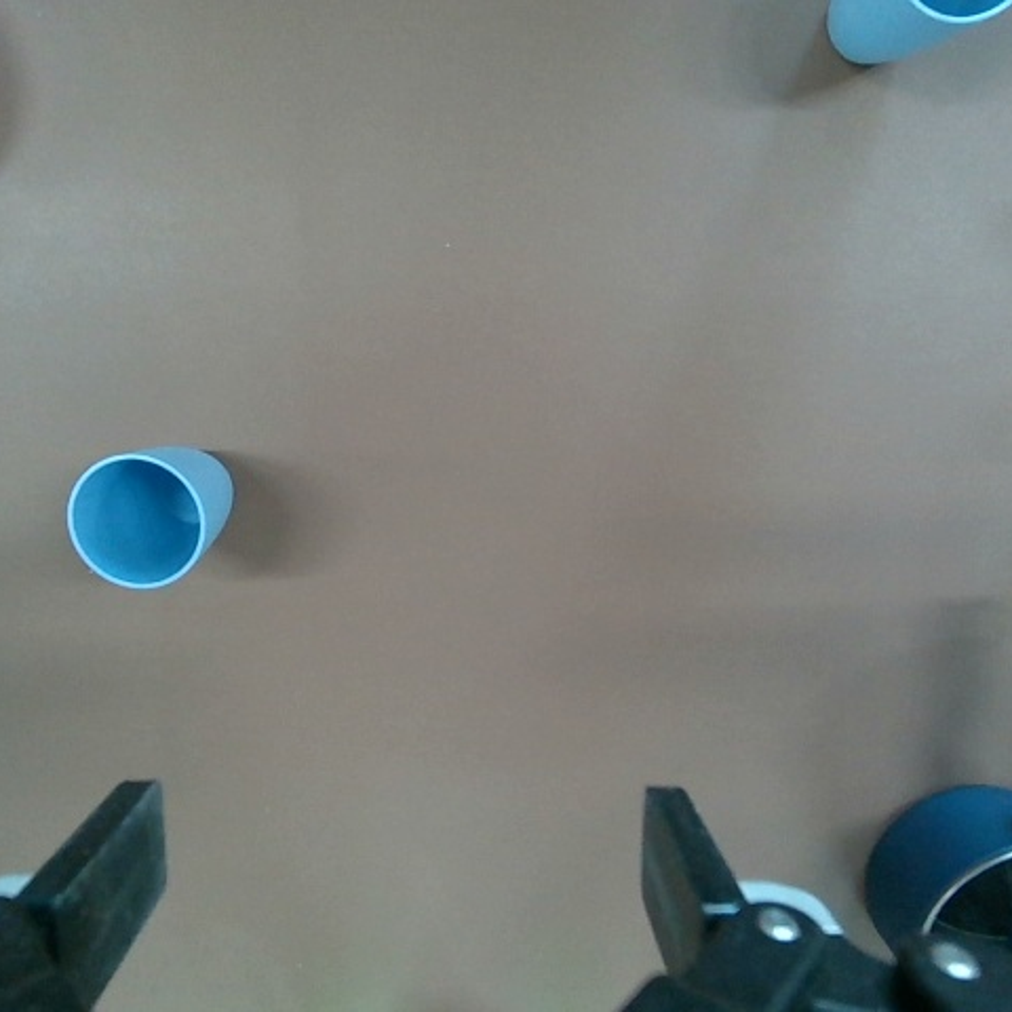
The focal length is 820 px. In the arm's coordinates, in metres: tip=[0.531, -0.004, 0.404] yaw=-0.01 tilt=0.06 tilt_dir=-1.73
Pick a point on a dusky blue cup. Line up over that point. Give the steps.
Dusky blue cup: pixel (148, 511)
Where the gripper would land: (448, 493)
Gap right in the picture ≈ -0.197 m
Gap up in the picture ≈ -0.004 m
Picture right, in the arm's axes = (cos(yaw), sin(yaw)) = (cos(-0.01), sin(-0.01)) = (1.000, -0.010)
Picture up, in the arm's axes = (-sin(yaw), cos(yaw)) = (0.010, 1.000)
Move = gap right × picture right + gap up × picture up = -0.197 × (1.000, -0.010) + (-0.004) × (0.010, 1.000) = (-0.197, -0.002) m
New position = tip + move = (0.531, -0.004) + (-0.197, -0.002) = (0.334, -0.006) m
Distance to move = √((-0.197)² + (-0.002)²) = 0.197 m
Lined up before moving (within 0.02 m)? 0.197 ≥ 0.02, so no
